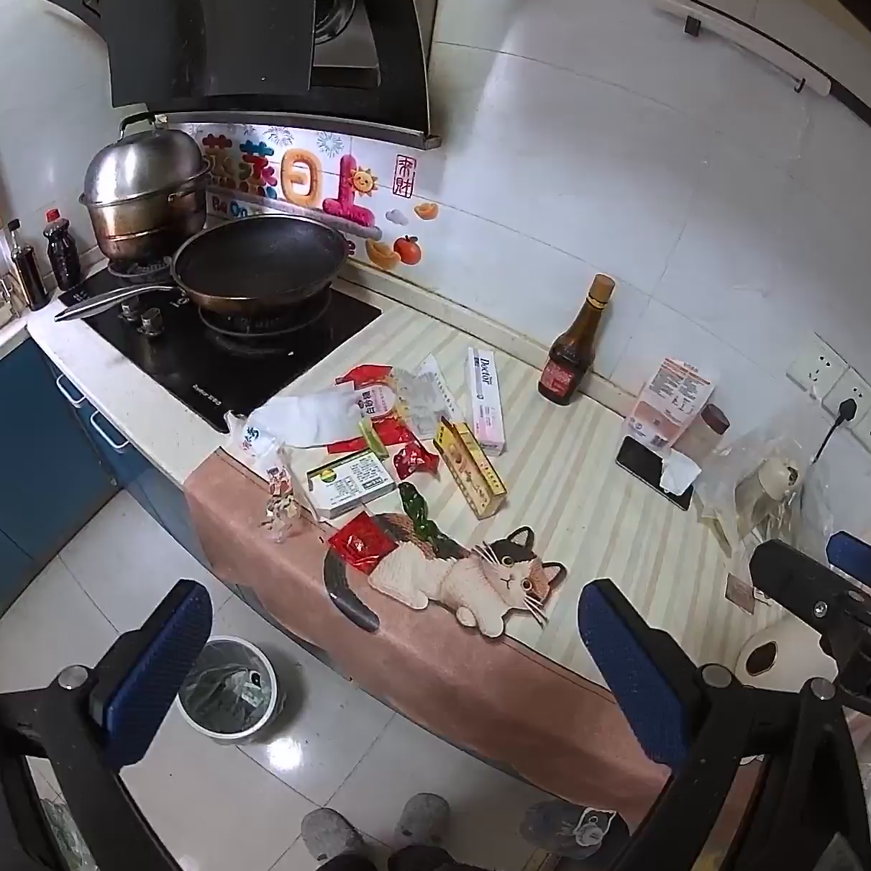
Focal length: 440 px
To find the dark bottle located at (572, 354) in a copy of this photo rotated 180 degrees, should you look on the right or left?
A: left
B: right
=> A
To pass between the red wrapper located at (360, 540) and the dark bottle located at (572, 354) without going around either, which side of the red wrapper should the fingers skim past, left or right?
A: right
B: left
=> A
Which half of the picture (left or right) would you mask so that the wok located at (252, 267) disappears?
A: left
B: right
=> A
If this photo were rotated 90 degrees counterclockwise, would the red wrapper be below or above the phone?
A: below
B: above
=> A
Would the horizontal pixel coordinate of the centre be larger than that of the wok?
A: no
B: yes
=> B
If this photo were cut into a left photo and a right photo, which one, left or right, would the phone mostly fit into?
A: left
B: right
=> B
